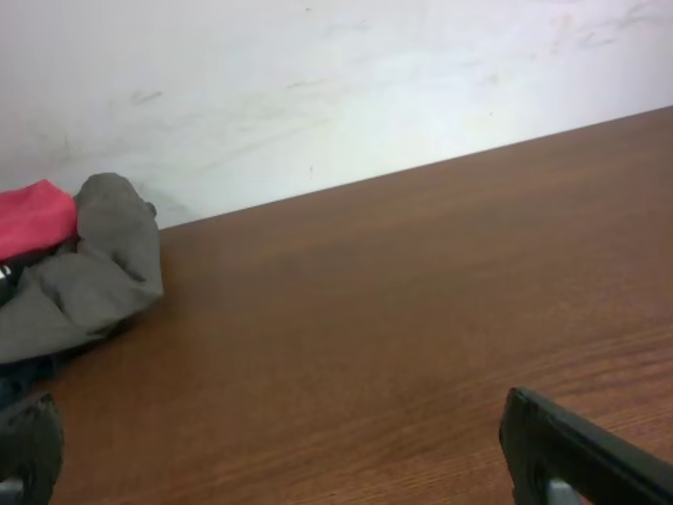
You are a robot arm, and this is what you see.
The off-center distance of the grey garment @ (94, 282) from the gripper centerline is 16.1 cm to the left.
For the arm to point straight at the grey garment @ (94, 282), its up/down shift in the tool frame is 11.9 cm down.
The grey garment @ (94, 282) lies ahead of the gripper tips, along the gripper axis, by 26.2 cm.
